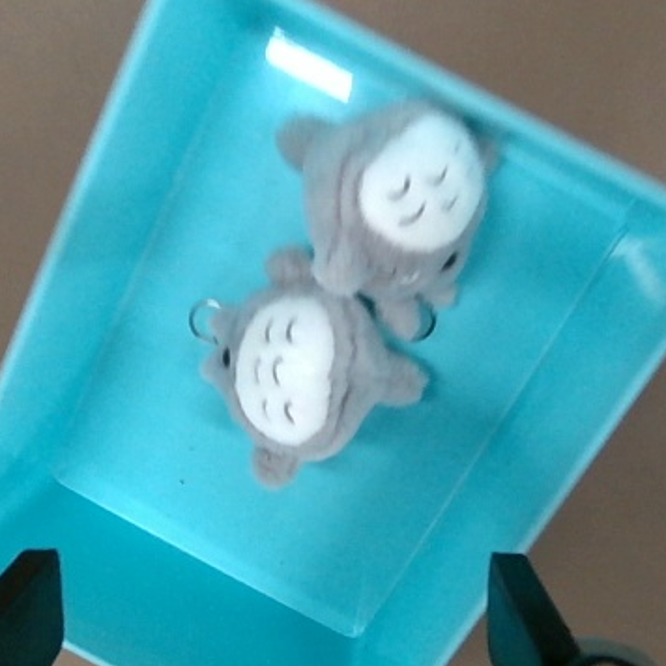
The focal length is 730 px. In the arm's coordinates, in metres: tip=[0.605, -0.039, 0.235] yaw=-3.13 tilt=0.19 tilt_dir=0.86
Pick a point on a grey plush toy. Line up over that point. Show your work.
Grey plush toy: pixel (300, 367)
Spot straight below the gripper: (346, 363)
Offset right in the picture: about -0.021 m
Offset up in the picture: about 0.000 m
Picture right, in the arm's axes = (cos(yaw), sin(yaw)) = (cos(-3.13), sin(-3.13)) = (-1.000, -0.012)
Picture up, in the arm's axes = (-sin(yaw), cos(yaw)) = (0.012, -1.000)
Move = offset right * picture right + offset up * picture up = -0.021 * (-1.000, -0.012) + 0.000 * (0.012, -1.000) = (0.021, 0.000) m
Target = tip + move = (0.605, -0.039) + (0.021, 0.000) = (0.626, -0.039) m
Distance to move = sqrt(0.021^2 + 0.000^2) = 0.021 m
Lined up before the move (within 0.02 m)? 0.021 >= 0.02, so no
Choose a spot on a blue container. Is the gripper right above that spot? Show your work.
Blue container: pixel (300, 612)
Spot straight below the gripper: (346, 363)
Offset right in the picture: about -0.036 m
Offset up in the picture: about -0.180 m
Picture right, in the arm's axes = (cos(yaw), sin(yaw)) = (cos(-3.13), sin(-3.13)) = (-1.000, -0.012)
Picture up, in the arm's axes = (-sin(yaw), cos(yaw)) = (0.012, -1.000)
Move = offset right * picture right + offset up * picture up = -0.036 * (-1.000, -0.012) + (-0.180) * (0.012, -1.000) = (0.034, 0.180) m
Target = tip + move = (0.605, -0.039) + (0.034, 0.180) = (0.639, 0.141) m
Distance to move = sqrt(0.034^2 + 0.180^2) = 0.183 m
Lined up (within 0.02 m)? 0.183 >= 0.02, so no
